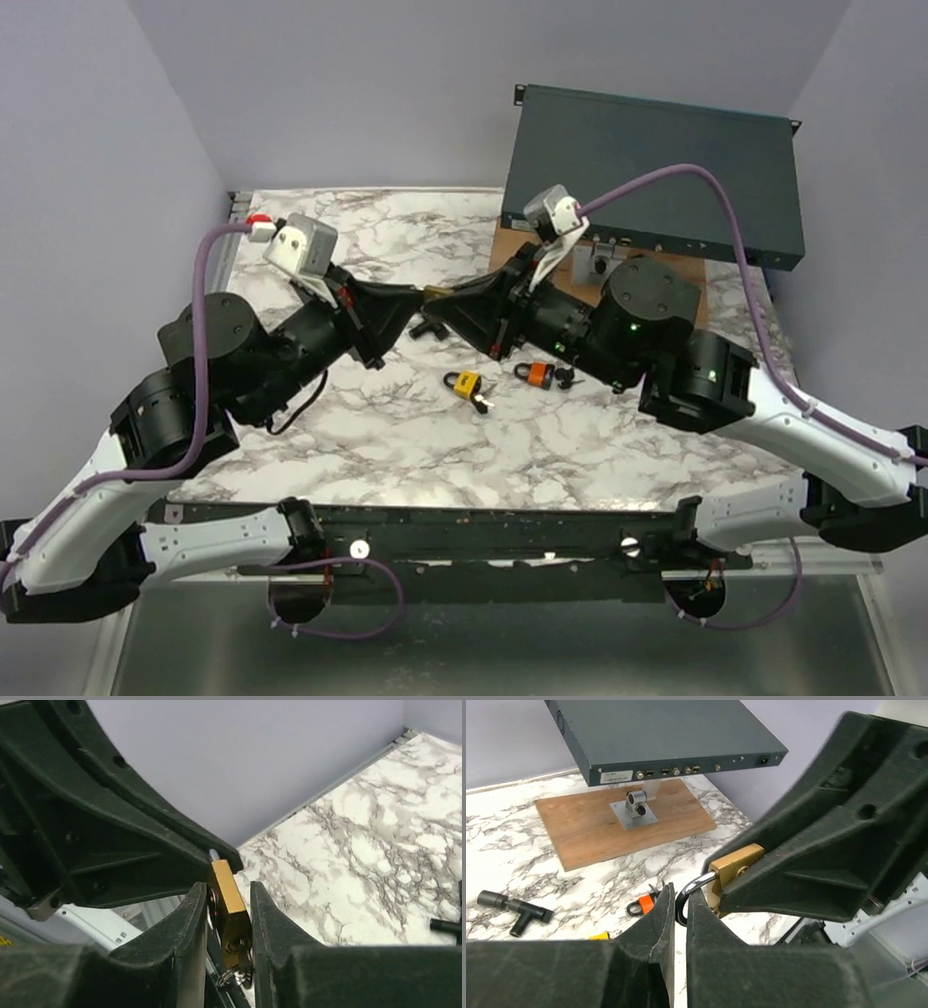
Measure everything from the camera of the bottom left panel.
1. In a straight line, how far is the brass padlock at (230, 916) from the fingertips? No need to be exact.
3 centimetres.
